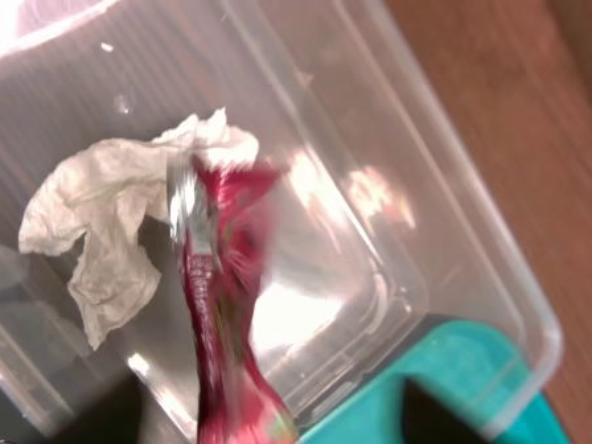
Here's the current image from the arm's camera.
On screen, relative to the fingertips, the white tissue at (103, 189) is higher.
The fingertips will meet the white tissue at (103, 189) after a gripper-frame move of 8.4 cm to the left, 0.0 cm up and 13.2 cm forward.
